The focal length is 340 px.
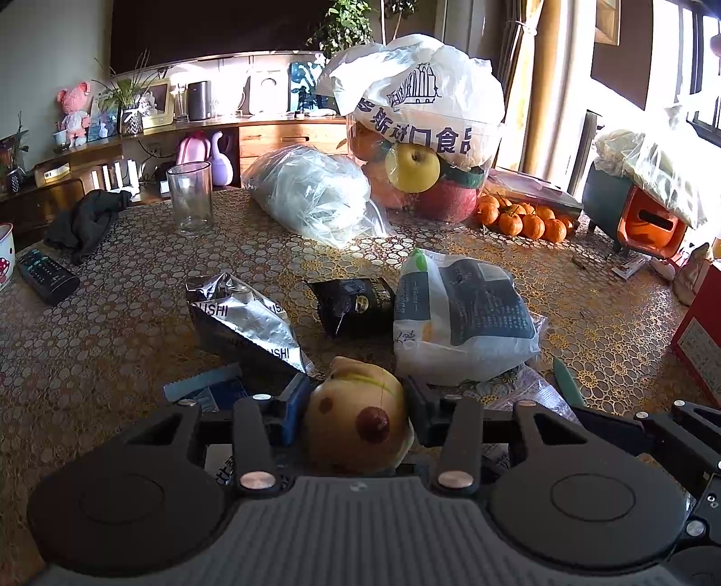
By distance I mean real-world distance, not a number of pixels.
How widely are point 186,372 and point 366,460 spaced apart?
0.150 metres

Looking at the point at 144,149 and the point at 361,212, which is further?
the point at 144,149

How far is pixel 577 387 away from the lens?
0.198 m

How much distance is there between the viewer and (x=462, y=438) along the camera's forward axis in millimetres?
74

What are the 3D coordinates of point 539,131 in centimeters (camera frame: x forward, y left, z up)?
(123.0, -82.8, 76.5)

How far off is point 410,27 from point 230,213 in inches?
59.80

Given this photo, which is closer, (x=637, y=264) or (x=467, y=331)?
(x=467, y=331)

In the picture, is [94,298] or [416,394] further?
[94,298]

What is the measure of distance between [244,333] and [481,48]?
161.7 cm

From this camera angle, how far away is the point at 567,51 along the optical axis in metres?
0.968

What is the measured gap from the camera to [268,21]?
115.8 cm

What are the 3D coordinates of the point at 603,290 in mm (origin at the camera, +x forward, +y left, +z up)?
(332, -302, 11)

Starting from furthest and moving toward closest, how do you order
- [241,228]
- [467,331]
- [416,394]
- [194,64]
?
[194,64]
[241,228]
[467,331]
[416,394]

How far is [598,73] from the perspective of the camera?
3.510ft

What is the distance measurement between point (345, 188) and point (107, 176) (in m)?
1.690

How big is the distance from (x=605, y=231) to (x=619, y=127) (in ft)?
0.612

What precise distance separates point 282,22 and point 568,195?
1.516 metres

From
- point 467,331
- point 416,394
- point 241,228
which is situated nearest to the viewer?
point 416,394

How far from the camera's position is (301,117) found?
1369 mm

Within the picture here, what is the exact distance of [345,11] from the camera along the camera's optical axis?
3.481 feet

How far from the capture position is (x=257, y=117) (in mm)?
1360

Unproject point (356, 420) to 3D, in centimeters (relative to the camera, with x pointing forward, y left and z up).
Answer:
(10.7, 0.0, -4.0)

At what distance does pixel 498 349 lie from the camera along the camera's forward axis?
0.604 feet
